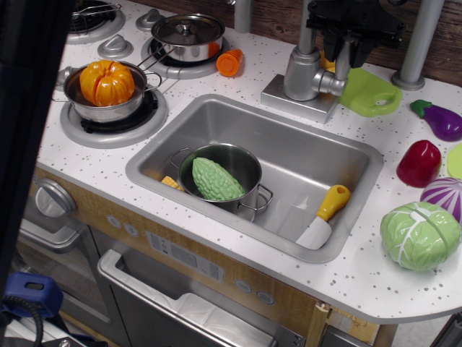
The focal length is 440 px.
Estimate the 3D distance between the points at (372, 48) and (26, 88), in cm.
39.6
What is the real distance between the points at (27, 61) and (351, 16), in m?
0.37
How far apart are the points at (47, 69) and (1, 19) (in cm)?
2.1
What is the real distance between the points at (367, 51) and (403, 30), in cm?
4.3
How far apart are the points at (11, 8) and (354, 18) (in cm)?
37.5
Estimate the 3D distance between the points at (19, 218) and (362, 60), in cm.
41.3
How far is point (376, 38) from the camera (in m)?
0.46
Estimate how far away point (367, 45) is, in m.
0.47
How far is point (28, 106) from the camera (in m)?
0.16
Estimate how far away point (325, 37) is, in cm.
47.9
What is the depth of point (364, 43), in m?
0.47
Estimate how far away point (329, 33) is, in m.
0.47
